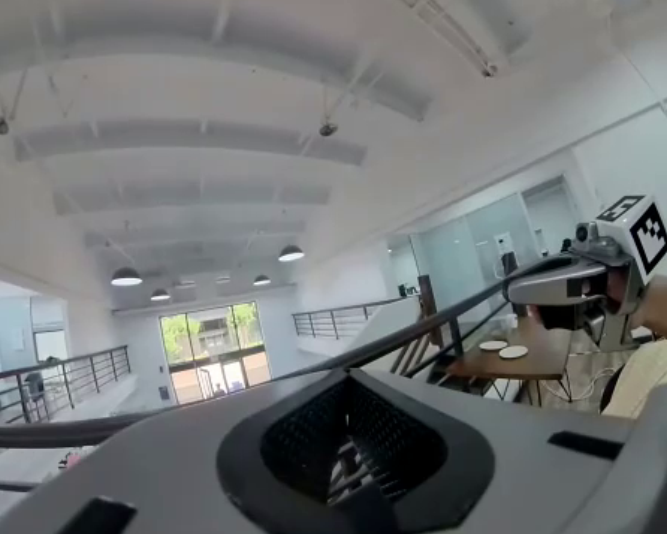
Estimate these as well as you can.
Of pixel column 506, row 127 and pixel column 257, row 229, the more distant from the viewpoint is pixel column 257, row 229.
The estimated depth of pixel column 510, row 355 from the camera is 0.95 m.
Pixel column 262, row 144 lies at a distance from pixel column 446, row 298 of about 5.07 m.
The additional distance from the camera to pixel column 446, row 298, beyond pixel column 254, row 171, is 1.21 m.
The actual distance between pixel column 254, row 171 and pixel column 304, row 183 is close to 1.16 m.
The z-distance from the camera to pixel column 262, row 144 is 3.19 m.
